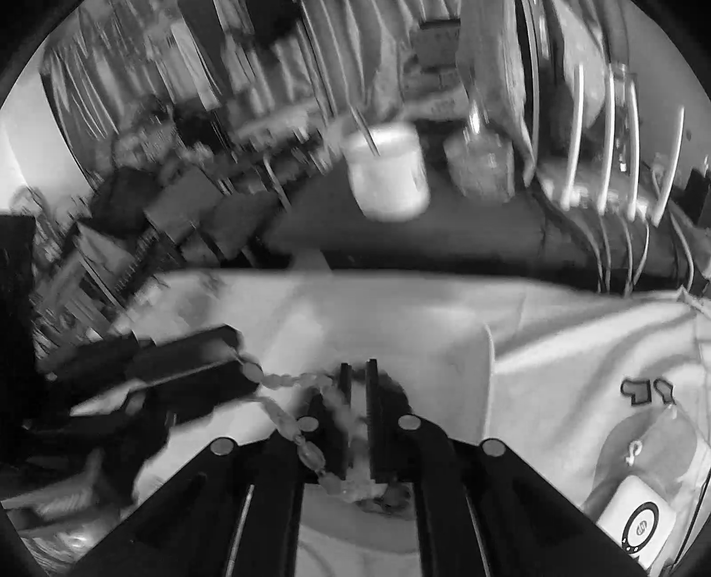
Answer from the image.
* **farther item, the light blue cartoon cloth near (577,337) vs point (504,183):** point (504,183)
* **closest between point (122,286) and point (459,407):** point (459,407)
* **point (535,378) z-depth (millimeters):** 182
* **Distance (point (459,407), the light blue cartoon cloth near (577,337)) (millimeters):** 130
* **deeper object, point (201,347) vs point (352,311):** point (352,311)
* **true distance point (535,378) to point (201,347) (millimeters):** 232
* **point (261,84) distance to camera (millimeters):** 1262
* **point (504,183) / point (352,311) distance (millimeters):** 225
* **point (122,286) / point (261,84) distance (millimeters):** 1528
